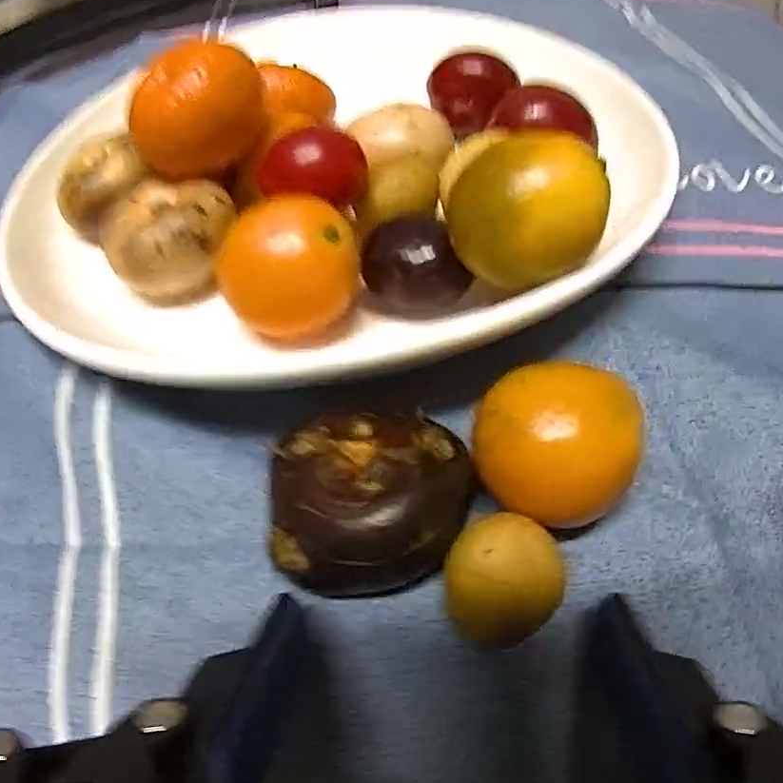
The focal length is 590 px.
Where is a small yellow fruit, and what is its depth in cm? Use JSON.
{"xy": [503, 572], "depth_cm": 11.0}
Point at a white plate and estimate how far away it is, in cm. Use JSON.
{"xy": [377, 56], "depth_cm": 24.6}
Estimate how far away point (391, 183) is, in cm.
16.3
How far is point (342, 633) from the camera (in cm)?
12.5
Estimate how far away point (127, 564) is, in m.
0.130
